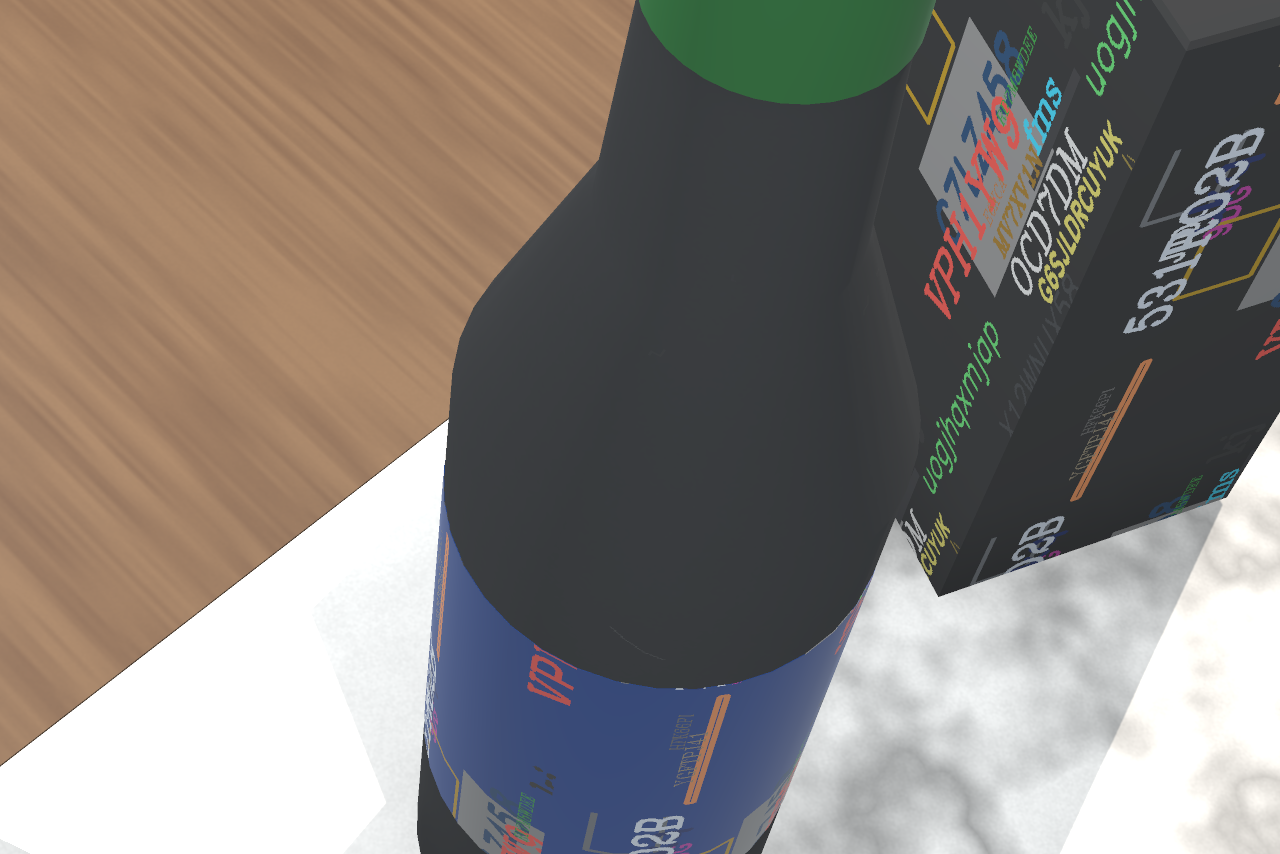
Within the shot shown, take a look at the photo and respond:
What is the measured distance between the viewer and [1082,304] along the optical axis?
0.374 m

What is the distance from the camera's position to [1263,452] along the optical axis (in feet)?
1.577

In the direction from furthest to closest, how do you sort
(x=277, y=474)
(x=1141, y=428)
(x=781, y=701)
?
(x=277, y=474), (x=1141, y=428), (x=781, y=701)

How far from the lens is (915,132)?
0.406m

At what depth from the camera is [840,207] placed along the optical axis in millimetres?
253

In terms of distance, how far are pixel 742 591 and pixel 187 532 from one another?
0.592ft

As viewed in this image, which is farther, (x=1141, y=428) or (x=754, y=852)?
(x=1141, y=428)

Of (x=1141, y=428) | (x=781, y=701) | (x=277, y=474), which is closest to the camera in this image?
(x=781, y=701)

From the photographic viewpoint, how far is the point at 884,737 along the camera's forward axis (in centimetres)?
43.8

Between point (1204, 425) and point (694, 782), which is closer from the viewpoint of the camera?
point (694, 782)

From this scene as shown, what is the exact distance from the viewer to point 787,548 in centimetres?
28.9

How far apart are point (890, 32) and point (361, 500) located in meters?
0.240

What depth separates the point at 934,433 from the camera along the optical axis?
43.4 cm

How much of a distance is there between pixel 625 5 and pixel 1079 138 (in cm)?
18.8

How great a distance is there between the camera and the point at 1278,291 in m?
0.400

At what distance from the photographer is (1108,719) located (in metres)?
0.445

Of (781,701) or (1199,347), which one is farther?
(1199,347)

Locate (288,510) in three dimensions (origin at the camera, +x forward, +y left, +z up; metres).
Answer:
(0.449, 0.065, -0.015)

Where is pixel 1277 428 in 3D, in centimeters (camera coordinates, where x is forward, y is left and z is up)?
(48.4, -12.8, 0.0)

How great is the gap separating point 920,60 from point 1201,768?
142 mm

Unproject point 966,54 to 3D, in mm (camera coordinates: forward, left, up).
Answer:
(381, -51, 59)

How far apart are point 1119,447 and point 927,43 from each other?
8.4cm

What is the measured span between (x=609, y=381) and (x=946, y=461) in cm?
16.8
